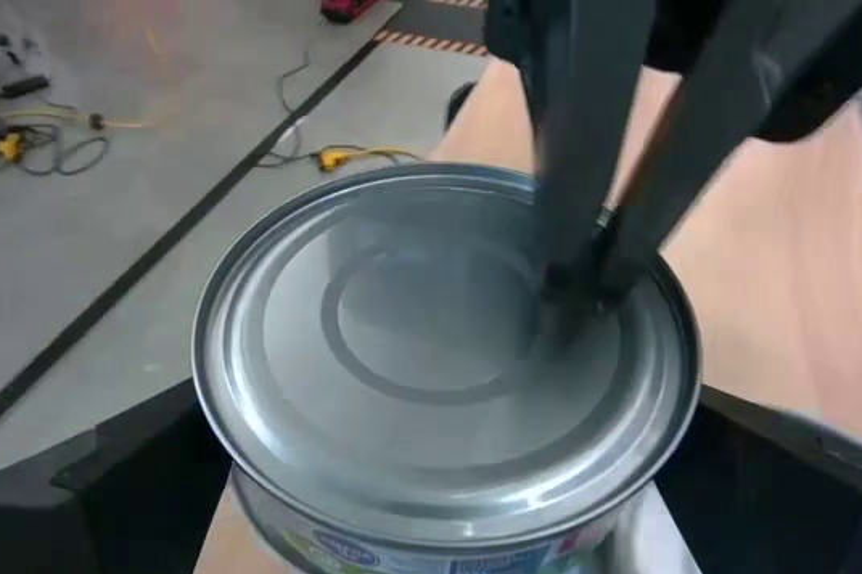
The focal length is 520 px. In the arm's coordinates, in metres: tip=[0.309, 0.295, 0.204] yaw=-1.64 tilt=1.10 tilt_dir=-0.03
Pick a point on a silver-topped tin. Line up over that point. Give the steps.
Silver-topped tin: at (443, 362)
Where the gripper would land: (438, 385)
Gap right in the image ≈ 0.001 m
Gap up in the image ≈ -0.010 m (as if seen from straight overhead; perspective puts the point's pixel above the landing spot)
Image right, in the arm's axes = (cos(yaw), sin(yaw)) = (cos(-1.64), sin(-1.64)) = (-0.069, -0.998)
Image up, in the arm's axes = (-sin(yaw), cos(yaw)) = (0.998, -0.069)
Move = gap right × image right + gap up × image up = 0.001 × (-0.069, -0.998) + (-0.010) × (0.998, -0.069) = (-0.010, 0.000) m
New position = tip + move = (0.309, 0.295) + (-0.010, 0.000) = (0.299, 0.295) m
Distance to move = √((-0.010)² + 0.000²) = 0.010 m
Lined up before moving (within 0.02 m)? 0.010 < 0.02, so yes
